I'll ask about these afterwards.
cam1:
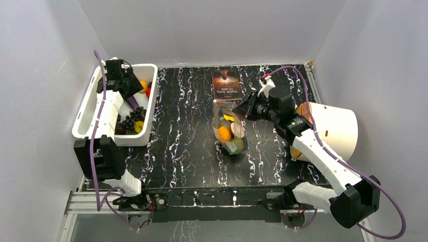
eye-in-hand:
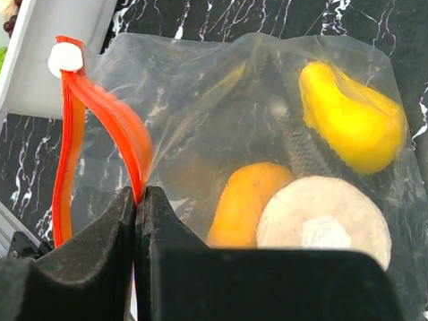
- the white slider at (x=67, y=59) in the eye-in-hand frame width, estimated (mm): 17
